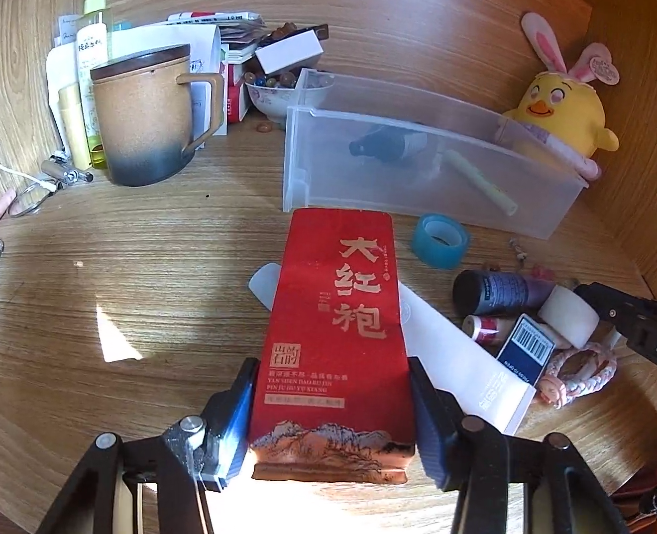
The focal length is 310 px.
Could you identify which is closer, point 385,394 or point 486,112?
point 385,394

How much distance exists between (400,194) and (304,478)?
189 millimetres

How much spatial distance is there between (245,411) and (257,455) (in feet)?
0.049

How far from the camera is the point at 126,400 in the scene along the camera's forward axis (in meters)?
0.107

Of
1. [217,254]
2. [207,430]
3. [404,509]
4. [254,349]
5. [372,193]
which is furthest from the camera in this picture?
[372,193]

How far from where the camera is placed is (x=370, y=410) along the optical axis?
0.090 meters

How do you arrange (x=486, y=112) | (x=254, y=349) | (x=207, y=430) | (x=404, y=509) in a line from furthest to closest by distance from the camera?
(x=486, y=112) → (x=254, y=349) → (x=404, y=509) → (x=207, y=430)

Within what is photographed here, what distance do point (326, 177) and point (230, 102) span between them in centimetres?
18.7

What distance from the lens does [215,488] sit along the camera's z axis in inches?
2.29

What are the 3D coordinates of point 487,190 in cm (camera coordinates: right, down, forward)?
(12.0, -6.0, 20.6)

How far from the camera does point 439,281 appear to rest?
18.4 cm

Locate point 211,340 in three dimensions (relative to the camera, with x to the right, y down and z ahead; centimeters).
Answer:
(-5.7, 3.5, 13.7)

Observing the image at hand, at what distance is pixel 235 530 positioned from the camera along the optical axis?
0.258ft

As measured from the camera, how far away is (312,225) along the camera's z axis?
0.508 ft

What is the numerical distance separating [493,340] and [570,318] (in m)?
0.055

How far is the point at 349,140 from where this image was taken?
0.584 ft

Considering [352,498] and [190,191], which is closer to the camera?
[352,498]

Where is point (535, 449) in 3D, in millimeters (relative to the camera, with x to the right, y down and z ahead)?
(59, 50, 60)

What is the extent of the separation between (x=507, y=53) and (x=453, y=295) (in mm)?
437

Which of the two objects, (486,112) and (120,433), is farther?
(486,112)

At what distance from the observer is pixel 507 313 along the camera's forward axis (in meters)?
0.155

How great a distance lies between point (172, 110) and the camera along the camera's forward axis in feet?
0.635

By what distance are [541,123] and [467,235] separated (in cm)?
27.5
